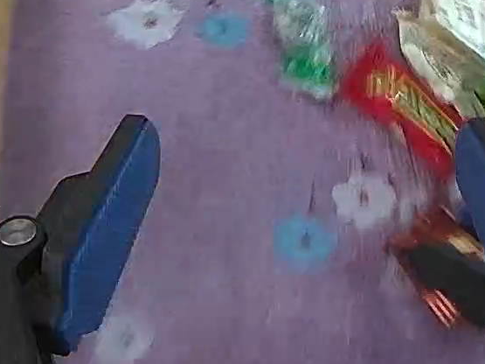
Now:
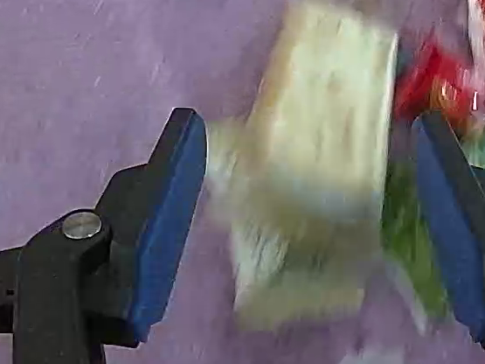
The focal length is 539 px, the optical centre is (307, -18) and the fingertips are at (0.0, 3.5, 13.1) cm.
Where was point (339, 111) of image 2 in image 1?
[467, 8]
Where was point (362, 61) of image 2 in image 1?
out of view
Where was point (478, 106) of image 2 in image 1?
out of view
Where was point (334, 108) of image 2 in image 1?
[464, 5]
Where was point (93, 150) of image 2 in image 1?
[321, 4]
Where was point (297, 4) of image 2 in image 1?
out of view
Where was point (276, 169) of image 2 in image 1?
[441, 20]
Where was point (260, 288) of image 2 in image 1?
[427, 75]
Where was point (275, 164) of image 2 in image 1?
[439, 17]
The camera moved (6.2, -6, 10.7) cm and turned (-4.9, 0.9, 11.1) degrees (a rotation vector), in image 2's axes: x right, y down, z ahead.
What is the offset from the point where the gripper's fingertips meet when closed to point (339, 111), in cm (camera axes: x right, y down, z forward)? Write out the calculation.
In image 1: (467, 8)
Lens distortion: small
Without the rotation = (467, 8) rotated by (4.9, -0.9, -11.1) degrees = (456, -68)
Shift in y = -68 − 111 = -179 px
Pixels from centre = -68 − (-18) = -50 px
Depth = (focal length × move down − pixels from centre × move ahead) ÷ shift = (539 × (-6) − (-50) × 10.7) ÷ (-179) = (-3234 − (-535)) ÷ (-179) = -2699 ÷ (-179) = 15.1 cm
Right of the camera = (x − centre x) × depth ÷ focal length = (339 − 307) × 15.1 ÷ 539 = 0.9 cm
Down from the camera = (y − centre y) × depth ÷ focal length = (111 − (-18)) × 15.1 ÷ 539 = 3.6 cm
Offset = (right, down, depth) − fingertips = (0.9, 3.6, 15.1) − (0.0, 3.5, 13.1) = (0.9, 0.1, 2.0) cm
Is that point where the fingertips would close? no
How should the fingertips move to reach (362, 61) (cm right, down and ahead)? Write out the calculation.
In image 1: out of view, so can't triangulate
Depth ≈ 16.2 cm
Right of the camera = (x − centre x) × depth ÷ focal length = (362 − 307) × 16.2 ÷ 539 = 1.7 cm
Down from the camera = (y − centre y) × depth ÷ focal length = (61 − (-18)) × 16.2 ÷ 539 = 2.4 cm
Offset = (right, down, depth) − fingertips = (1.7, 2.4, 16.2) − (0.0, 3.5, 13.1) = (1.7, -1.1, 3.1) cm
Is that point where the fingertips would close? no
